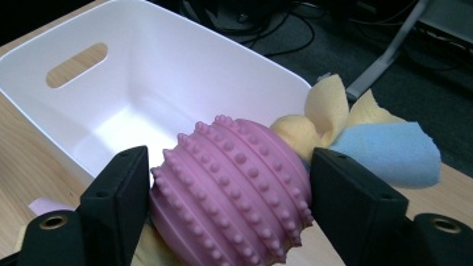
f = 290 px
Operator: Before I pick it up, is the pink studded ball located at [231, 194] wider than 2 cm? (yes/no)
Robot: yes
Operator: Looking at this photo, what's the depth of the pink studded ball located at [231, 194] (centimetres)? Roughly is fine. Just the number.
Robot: 8
